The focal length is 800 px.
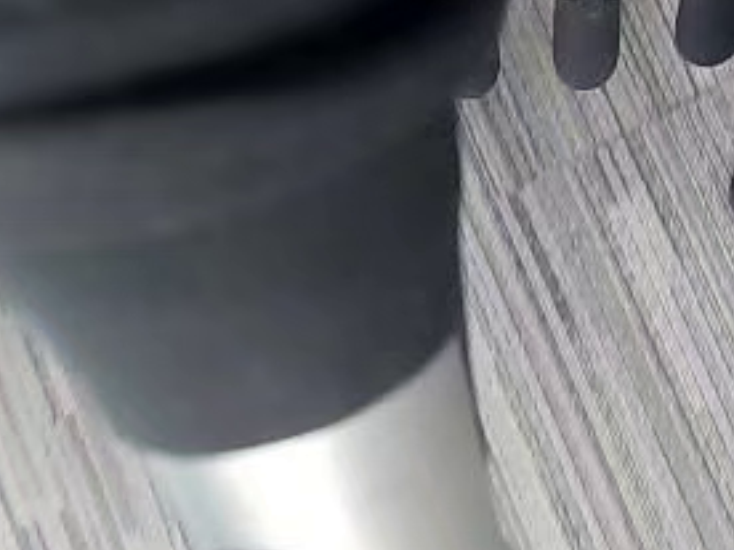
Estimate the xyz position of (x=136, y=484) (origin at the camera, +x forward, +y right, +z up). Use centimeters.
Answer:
(91.1, -24.0, -22.3)

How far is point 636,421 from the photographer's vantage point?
23.30 inches

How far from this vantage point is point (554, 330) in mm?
622

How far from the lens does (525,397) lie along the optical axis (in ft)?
2.108

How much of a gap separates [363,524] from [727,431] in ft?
1.880

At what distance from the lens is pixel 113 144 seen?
0.043m

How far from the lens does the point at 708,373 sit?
0.557 metres

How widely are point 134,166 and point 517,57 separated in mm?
607

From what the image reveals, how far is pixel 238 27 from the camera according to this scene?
0.138 feet

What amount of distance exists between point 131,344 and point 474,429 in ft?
0.072

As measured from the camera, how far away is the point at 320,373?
0.166 ft

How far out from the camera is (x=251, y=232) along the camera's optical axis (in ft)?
0.150

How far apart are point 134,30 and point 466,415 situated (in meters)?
0.030

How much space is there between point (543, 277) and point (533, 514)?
0.642 ft

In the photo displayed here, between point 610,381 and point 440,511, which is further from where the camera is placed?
point 610,381

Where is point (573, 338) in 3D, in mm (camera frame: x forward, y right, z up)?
(613, 161, -50)

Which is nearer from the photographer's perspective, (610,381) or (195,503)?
(195,503)

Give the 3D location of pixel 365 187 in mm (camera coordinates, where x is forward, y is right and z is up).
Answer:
(47, 0, 5)

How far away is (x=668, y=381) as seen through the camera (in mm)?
575

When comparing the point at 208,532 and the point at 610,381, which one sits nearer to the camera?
the point at 208,532

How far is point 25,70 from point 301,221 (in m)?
0.015
